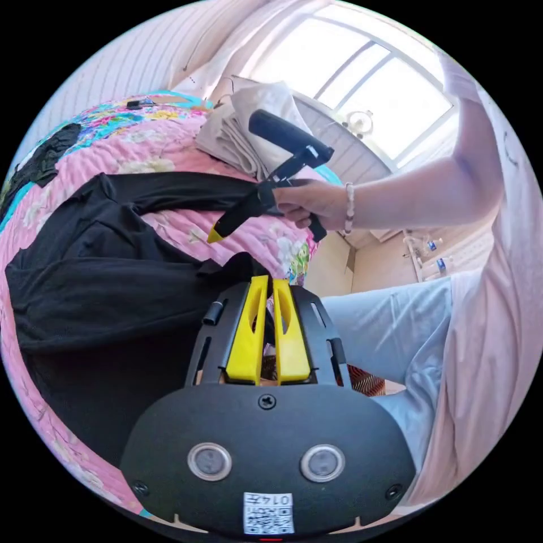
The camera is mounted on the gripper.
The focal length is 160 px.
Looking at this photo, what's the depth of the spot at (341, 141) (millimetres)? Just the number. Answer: 1061
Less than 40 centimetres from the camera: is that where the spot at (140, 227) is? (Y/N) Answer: Y
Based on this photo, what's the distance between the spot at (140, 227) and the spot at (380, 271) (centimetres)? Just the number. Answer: 153.9
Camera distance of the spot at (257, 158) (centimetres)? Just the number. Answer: 36.4
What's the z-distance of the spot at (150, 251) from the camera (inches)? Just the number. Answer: 8.0
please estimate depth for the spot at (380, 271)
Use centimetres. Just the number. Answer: 121.9
